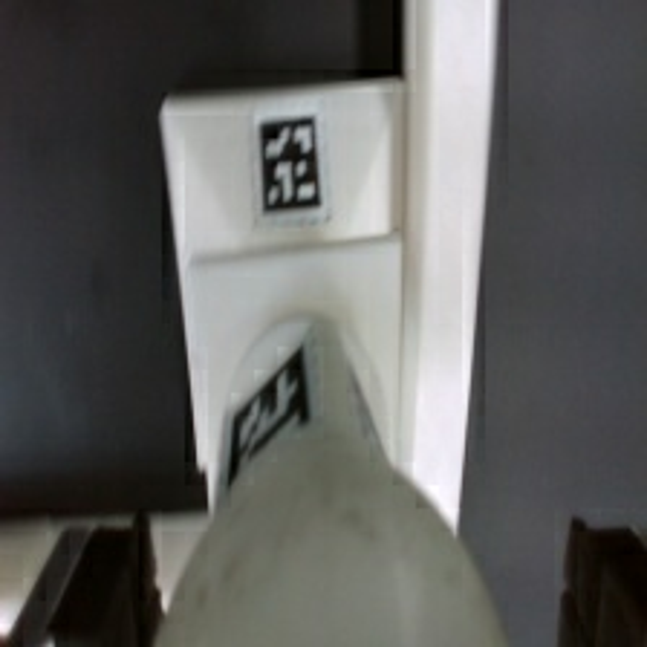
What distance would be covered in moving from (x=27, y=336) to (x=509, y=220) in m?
0.196

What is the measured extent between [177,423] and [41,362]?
53 mm

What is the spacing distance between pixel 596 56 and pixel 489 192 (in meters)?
0.050

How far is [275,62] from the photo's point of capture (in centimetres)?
16.9

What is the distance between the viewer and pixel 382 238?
0.428 ft

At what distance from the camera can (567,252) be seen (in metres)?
0.198

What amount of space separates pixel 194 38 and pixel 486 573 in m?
0.194

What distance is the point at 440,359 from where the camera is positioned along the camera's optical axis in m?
0.170

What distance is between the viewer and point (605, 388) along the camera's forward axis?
0.215m

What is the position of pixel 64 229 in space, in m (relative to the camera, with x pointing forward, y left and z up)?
(0.172, 0.099, 0.019)

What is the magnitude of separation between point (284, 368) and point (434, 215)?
0.073 metres

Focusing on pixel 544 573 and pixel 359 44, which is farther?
pixel 544 573

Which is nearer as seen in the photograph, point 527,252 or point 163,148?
point 163,148

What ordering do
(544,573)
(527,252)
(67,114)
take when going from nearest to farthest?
(67,114)
(527,252)
(544,573)

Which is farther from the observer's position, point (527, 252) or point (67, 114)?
point (527, 252)

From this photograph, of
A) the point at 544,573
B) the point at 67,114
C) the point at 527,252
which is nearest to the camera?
the point at 67,114

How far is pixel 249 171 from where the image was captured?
170mm

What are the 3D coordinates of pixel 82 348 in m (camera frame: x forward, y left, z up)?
(0.183, 0.098, -0.007)

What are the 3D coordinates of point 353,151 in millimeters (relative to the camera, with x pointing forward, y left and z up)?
(173, -10, 36)

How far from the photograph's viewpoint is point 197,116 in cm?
16.7

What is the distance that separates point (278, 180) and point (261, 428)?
0.076 metres

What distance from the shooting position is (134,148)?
0.552 ft

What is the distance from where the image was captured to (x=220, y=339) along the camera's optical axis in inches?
5.15
